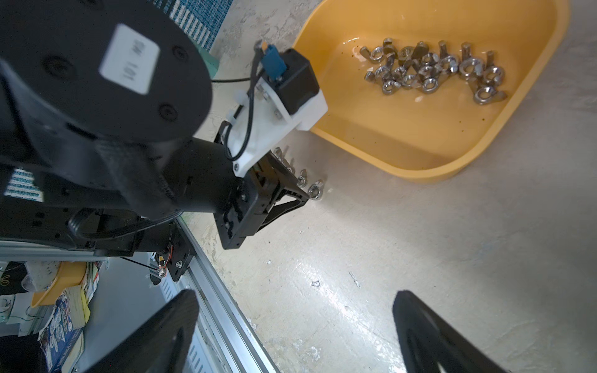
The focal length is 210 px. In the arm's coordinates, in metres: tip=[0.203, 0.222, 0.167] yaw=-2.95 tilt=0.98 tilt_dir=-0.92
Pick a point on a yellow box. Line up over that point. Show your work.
Yellow box: pixel (419, 174)
Where the gripper would land: (379, 287)
Offset right in the image ≈ 0.056 m
Offset up in the image ≈ 0.079 m
Image right, in the arm's axes = (cos(yaw), sin(yaw)) = (cos(-2.95), sin(-2.95)) = (-0.982, -0.190)
Image up, in the arm's axes = (-sin(yaw), cos(yaw)) = (0.190, -0.982)
Move = offset right * image right + offset up * image up = 0.056 * (-0.982, -0.190) + 0.079 * (0.190, -0.982) = (-0.040, -0.088) m
Target = tip + move = (0.203, 0.222) + (-0.040, -0.088) = (0.163, 0.134) m
Length of the move = sqrt((-0.040)^2 + (-0.088)^2) = 0.097 m
Lined up before moving (within 0.02 m)? 0.097 >= 0.02, so no
